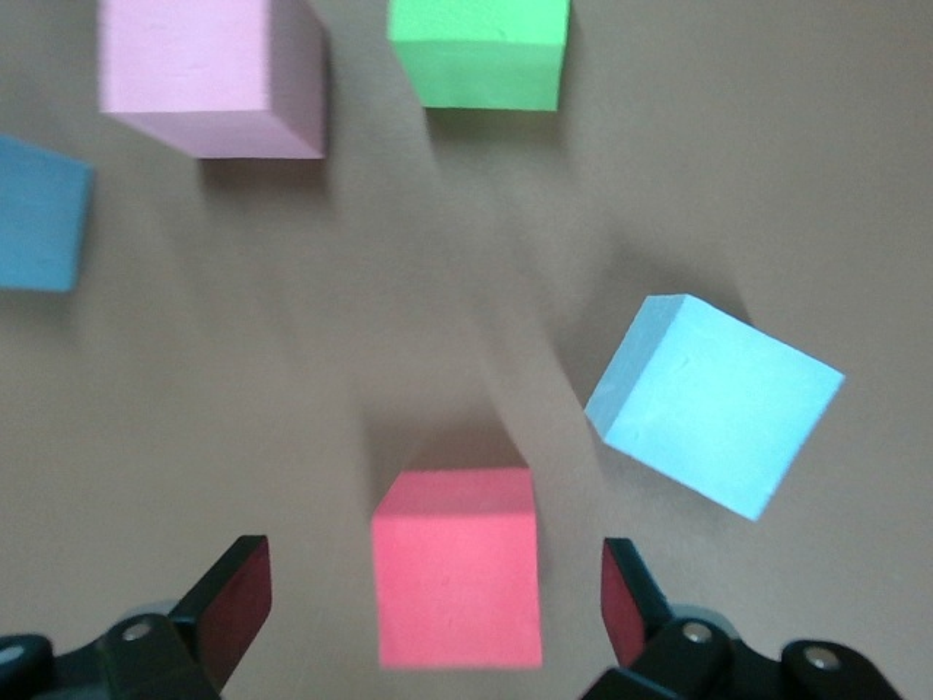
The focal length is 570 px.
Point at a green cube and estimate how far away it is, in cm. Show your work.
Pixel: (478, 51)
Endpoints: (397, 56), (563, 56)
Span in pixels = 563 - 397 = 166 px
Physical span: about 5.9 cm
Distance from the camera = focal length * physical span / span in pixels = 570 * 5.9 / 166 = 20.3 cm
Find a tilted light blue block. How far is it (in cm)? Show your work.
Pixel: (713, 401)
Endpoints: (669, 478), (750, 326)
Span in pixels = sqrt((750 - 669)^2 + (478 - 326)^2) = 172 px
Physical span: about 5.9 cm
Distance from the camera = focal length * physical span / span in pixels = 570 * 5.9 / 172 = 19.6 cm
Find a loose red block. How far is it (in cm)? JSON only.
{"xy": [454, 565], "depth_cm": 20.8}
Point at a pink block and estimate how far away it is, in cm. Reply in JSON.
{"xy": [213, 72], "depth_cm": 20.1}
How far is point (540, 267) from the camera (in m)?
0.255
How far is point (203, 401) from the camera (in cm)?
27.5
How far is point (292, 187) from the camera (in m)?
0.261
